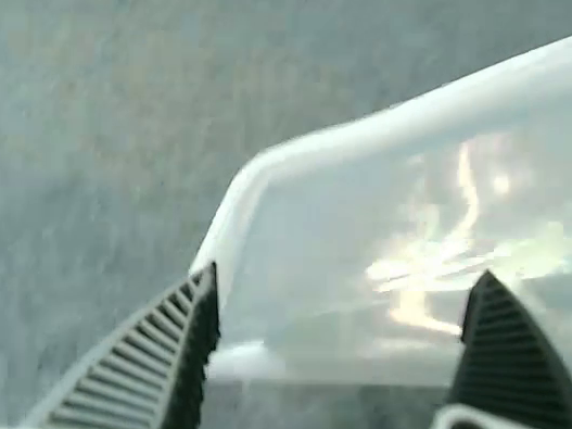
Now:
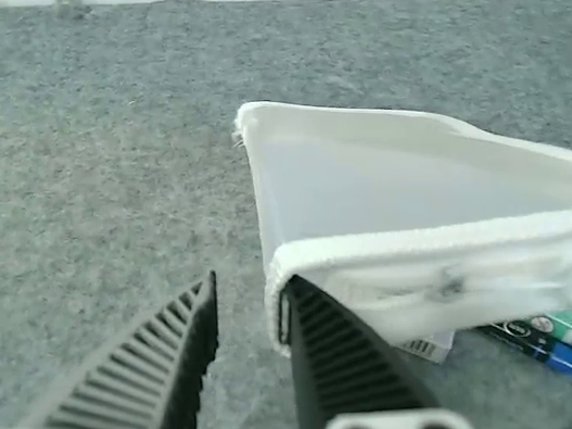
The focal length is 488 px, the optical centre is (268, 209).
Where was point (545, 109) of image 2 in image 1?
out of view
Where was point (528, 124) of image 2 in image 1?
out of view
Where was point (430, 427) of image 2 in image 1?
on the gripper
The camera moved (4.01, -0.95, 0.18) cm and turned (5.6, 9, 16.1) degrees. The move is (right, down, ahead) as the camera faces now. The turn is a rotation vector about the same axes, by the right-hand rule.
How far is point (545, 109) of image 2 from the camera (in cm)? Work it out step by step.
Match in image 1: out of view, so can't triangulate
Depth by eye: about 36.7 cm
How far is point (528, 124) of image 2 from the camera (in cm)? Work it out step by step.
Match in image 1: out of view, so can't triangulate
Depth by eye: about 35.9 cm
